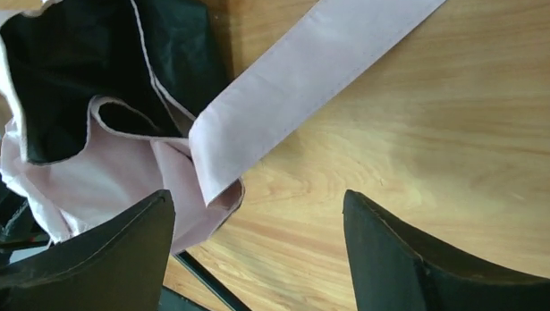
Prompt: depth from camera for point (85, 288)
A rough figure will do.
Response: Relative to the camera, point (85, 288) sits at a depth of 0.07 metres.

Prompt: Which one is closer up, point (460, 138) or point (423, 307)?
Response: Between point (460, 138) and point (423, 307), the one closer to the camera is point (423, 307).

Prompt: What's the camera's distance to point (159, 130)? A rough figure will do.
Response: The camera depth at point (159, 130) is 0.19 metres.

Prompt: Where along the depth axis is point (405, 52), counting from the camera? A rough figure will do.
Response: Point (405, 52) is at a depth of 0.13 metres.

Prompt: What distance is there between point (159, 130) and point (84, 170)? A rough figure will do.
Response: Taking depth into account, point (159, 130) and point (84, 170) are 0.04 metres apart.

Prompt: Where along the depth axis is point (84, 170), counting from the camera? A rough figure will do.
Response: The z-distance from the camera to point (84, 170) is 0.17 metres.

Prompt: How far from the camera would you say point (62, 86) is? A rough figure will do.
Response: Along the camera's viewing axis, point (62, 86) is 0.15 metres out.

